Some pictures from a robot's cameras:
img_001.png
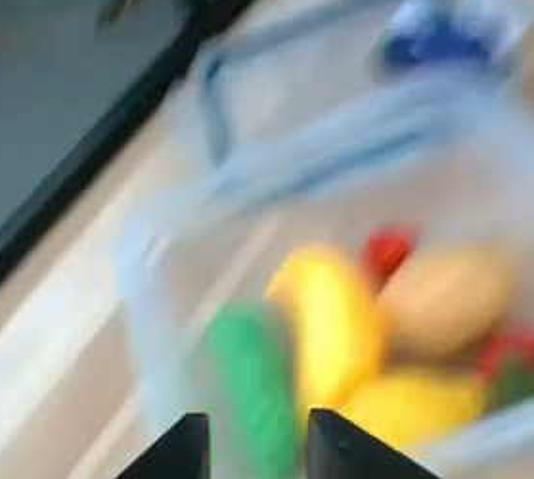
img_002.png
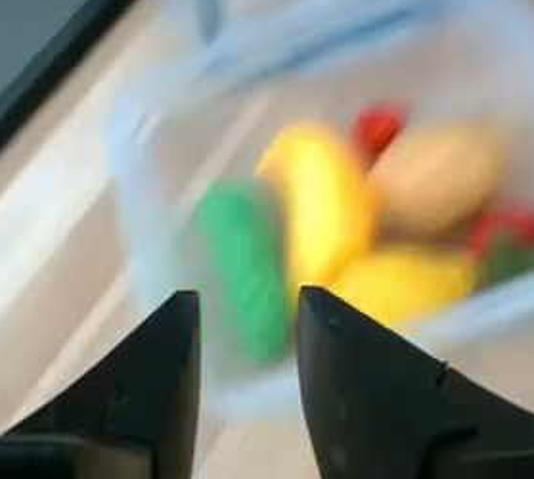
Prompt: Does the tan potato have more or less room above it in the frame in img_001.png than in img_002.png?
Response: More

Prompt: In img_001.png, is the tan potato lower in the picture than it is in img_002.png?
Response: Yes

